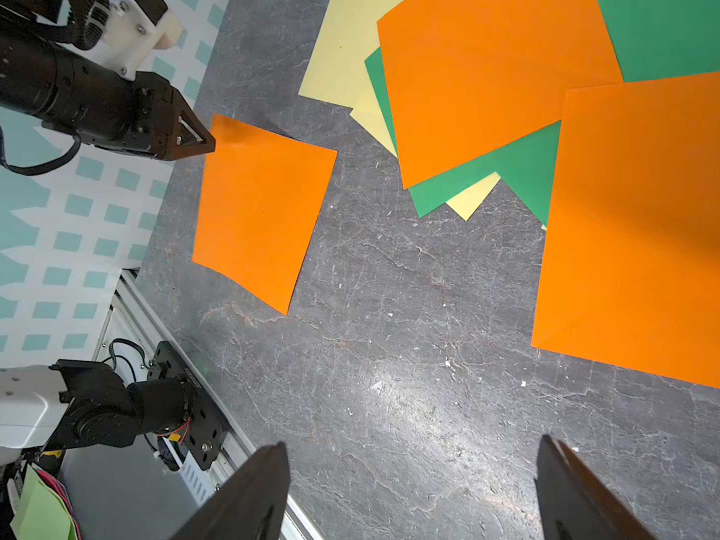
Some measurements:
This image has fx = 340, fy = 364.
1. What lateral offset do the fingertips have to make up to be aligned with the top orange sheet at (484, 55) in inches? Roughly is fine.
3 in right
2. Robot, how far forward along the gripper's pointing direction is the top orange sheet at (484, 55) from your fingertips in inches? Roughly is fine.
Approximately 12 in
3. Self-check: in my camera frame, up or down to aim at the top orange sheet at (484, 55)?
Up
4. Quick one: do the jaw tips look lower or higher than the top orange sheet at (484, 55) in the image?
Lower
